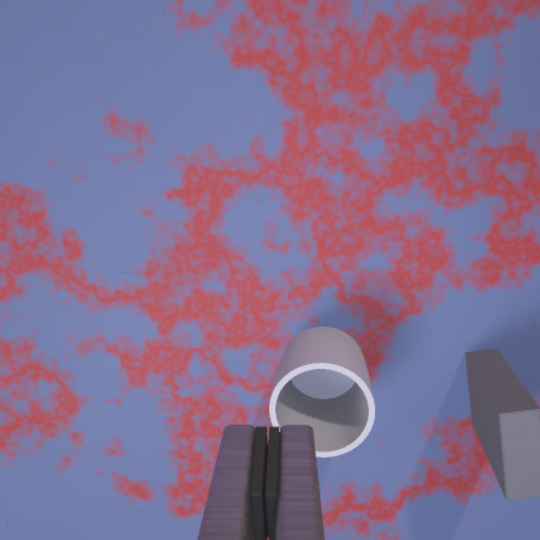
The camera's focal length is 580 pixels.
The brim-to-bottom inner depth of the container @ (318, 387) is 52 millimetres.
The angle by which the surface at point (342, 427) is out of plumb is 1°.
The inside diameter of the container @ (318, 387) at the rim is 45 millimetres.
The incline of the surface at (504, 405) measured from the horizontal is 90°.
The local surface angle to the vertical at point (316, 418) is 3°.
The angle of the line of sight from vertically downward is 16°.
